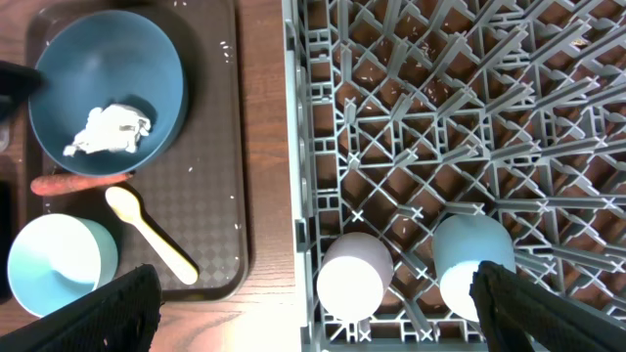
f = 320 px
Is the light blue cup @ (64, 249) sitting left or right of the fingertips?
left

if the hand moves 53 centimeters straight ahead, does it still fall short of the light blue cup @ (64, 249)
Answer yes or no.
no

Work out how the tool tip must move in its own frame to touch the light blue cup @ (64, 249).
left: 31.9 centimeters, down: 18.6 centimeters and forward: 25.4 centimeters

